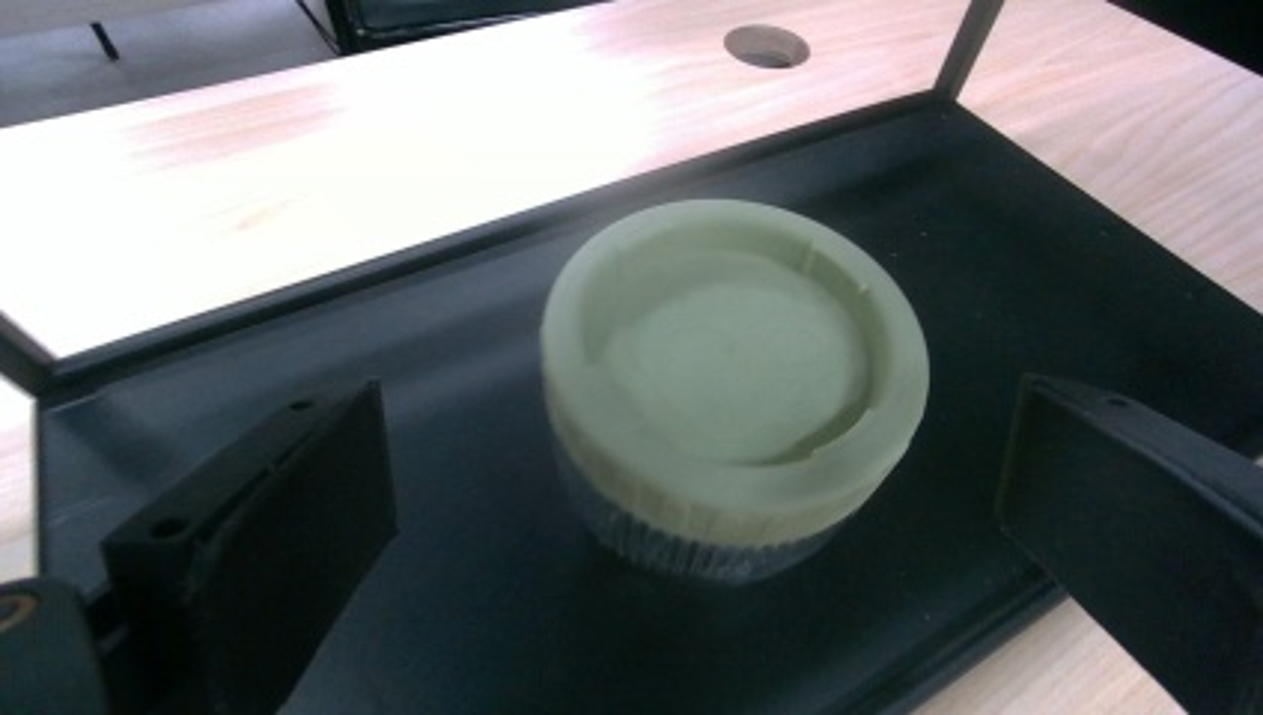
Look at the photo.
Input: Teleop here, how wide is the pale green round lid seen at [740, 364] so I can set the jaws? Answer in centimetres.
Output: approximately 7.7 cm
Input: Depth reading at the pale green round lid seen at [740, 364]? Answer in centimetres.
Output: approximately 13.8 cm
